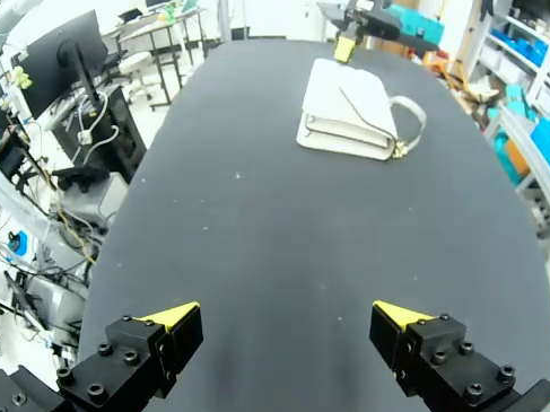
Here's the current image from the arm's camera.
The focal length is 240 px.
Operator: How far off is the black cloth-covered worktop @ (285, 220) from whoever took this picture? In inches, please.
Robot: 10.3 in
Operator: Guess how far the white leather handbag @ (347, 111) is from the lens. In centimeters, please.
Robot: 29.3 cm
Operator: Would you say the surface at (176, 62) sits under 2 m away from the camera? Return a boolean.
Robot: true
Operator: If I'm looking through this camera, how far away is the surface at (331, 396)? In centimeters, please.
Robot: 15.7 cm
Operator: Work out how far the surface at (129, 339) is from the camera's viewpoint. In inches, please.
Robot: 2.5 in
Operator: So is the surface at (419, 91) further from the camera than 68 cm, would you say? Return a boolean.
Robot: false
